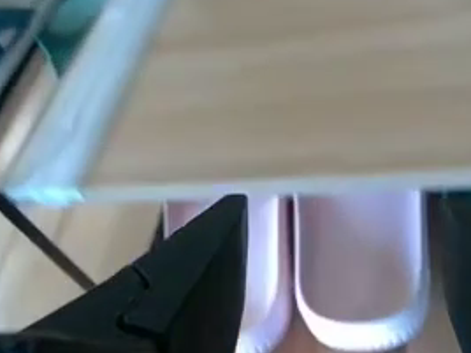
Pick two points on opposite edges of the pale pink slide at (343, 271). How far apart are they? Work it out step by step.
Physical size ≈ 7.8 cm
Opposite edges: (296, 271), (427, 271)
Size in pixels = 427 - 296 = 131 px
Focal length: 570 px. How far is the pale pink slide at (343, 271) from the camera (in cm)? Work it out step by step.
Depth = focal length × physical size / size in pixels = 570 × 7.8 / 131 = 33.9 cm
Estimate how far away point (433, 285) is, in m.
0.344
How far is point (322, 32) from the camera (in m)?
0.299
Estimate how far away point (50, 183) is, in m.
0.276
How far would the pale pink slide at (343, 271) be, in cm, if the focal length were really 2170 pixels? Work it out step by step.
Depth = focal length × physical size / size in pixels = 2170 × 7.8 / 131 = 129.2 cm
